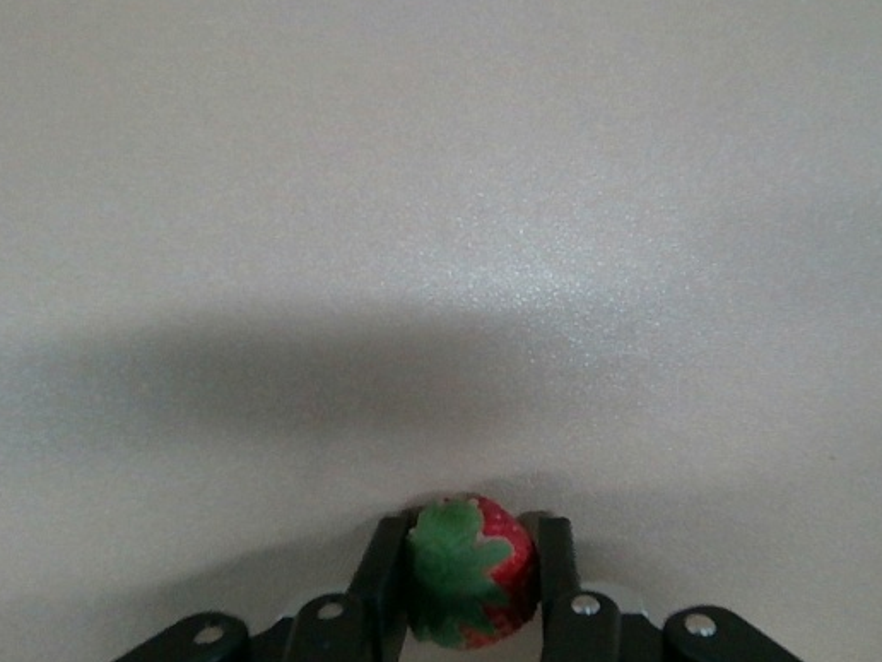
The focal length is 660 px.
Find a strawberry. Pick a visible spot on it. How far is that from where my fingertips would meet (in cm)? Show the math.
Where the fingertips would meet: pixel (475, 556), depth: about 16.4 cm
Strawberry: pixel (467, 572), depth: about 13.7 cm
Forward = object depth - fingertip depth = 13.7 - 16.4 = -2.7 cm
Right of the fingertips: about 0.0 cm
Down from the fingertips: about -0.7 cm
Straight-line distance = sqrt(forward^2 + right^2 + down^2) = sqrt((-2.7)^2 + 0.0^2 + (-0.7)^2) = 2.8 cm
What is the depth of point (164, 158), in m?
0.159
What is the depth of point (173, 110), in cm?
16.0
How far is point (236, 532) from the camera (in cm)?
15.7
